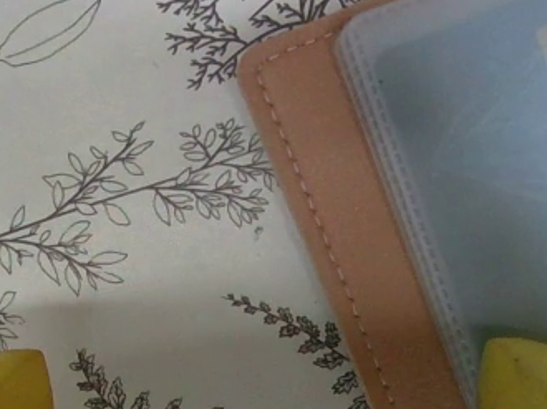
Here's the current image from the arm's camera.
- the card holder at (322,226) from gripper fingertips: 25 millimetres
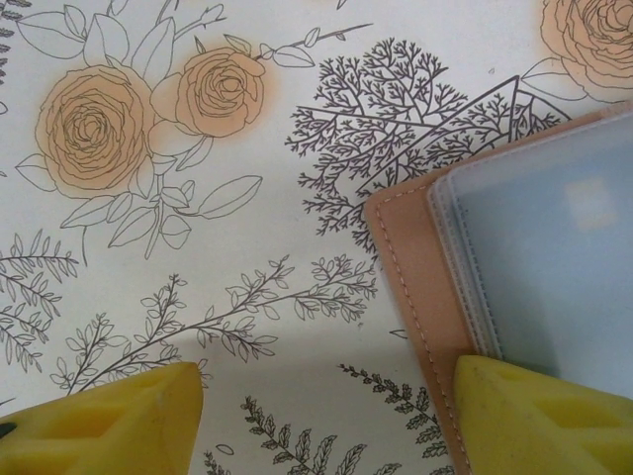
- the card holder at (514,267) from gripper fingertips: 51 millimetres
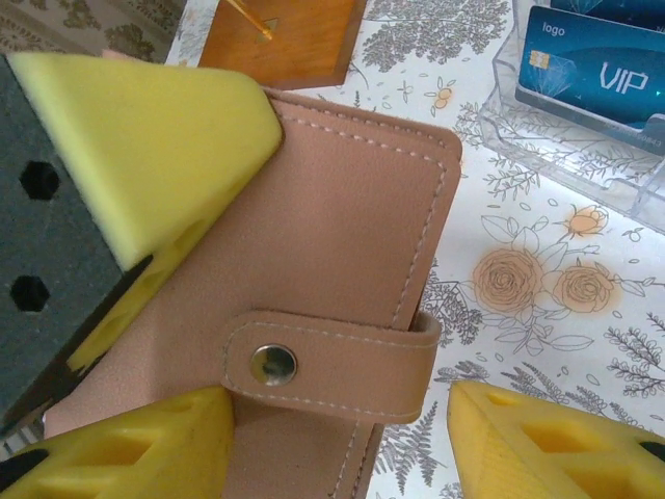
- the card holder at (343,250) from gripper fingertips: 37 millimetres
